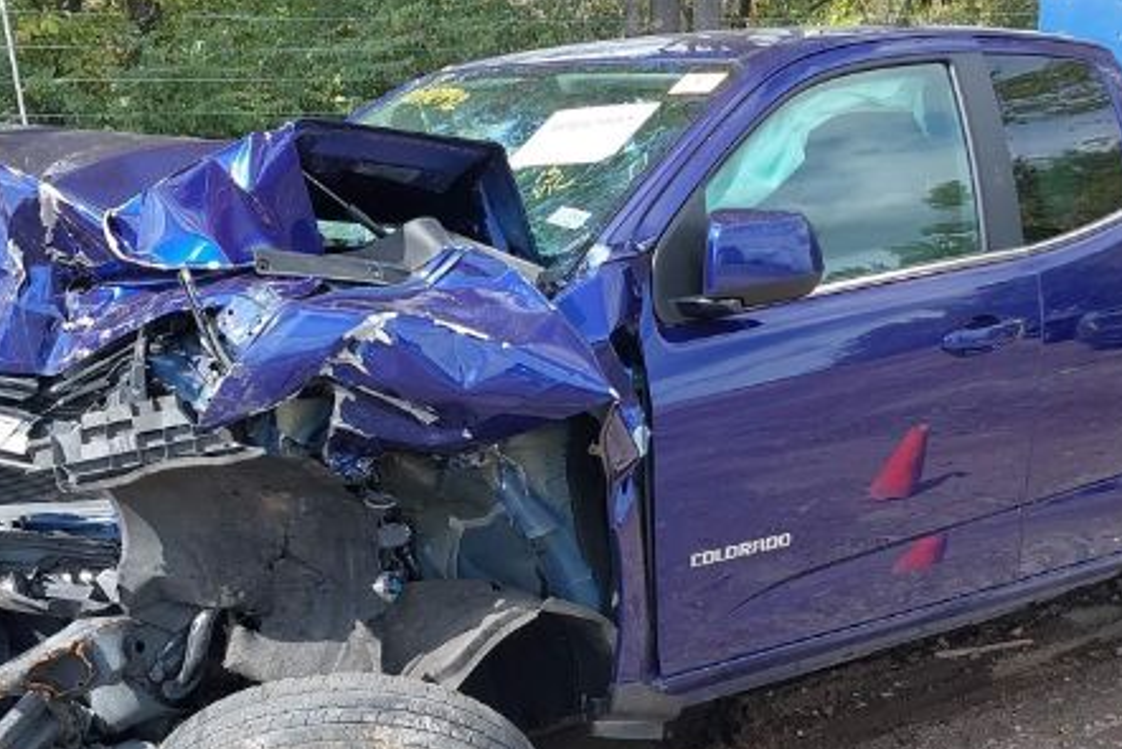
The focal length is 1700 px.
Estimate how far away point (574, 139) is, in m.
4.160
